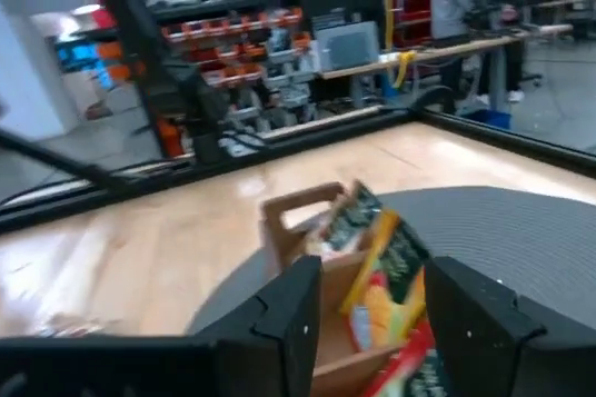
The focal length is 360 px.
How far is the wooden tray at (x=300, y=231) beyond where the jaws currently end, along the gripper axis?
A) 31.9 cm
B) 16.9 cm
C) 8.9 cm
B) 16.9 cm
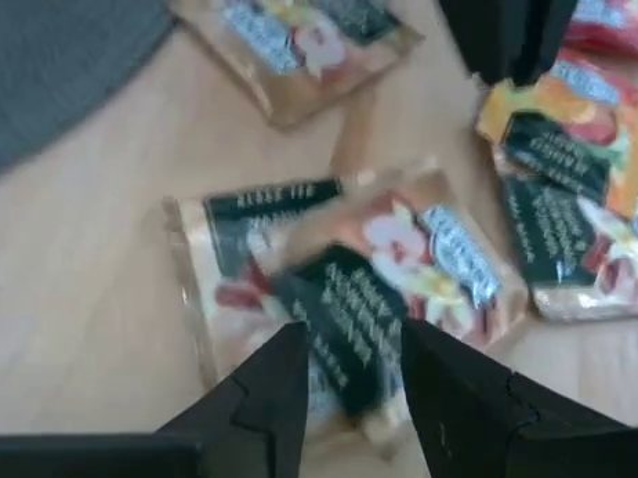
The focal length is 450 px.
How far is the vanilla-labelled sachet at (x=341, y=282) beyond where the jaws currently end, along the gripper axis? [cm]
1.5 cm
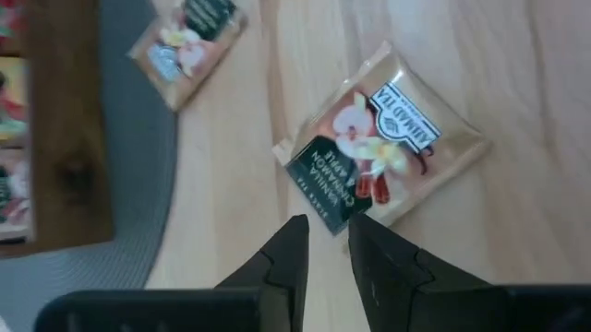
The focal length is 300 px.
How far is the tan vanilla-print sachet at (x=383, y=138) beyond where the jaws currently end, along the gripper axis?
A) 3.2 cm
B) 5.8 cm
A) 3.2 cm
